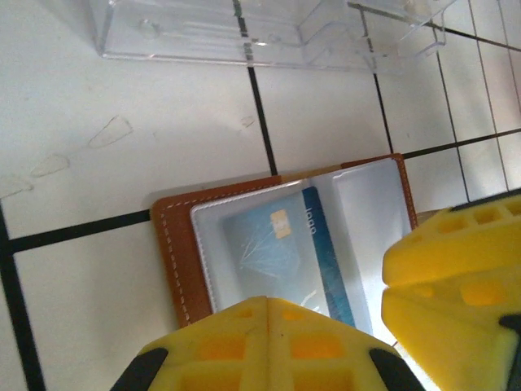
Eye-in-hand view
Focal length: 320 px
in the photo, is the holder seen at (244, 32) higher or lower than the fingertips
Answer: higher
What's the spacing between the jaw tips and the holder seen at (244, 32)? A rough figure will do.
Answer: ~0.12 m
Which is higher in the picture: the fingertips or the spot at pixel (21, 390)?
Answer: the fingertips
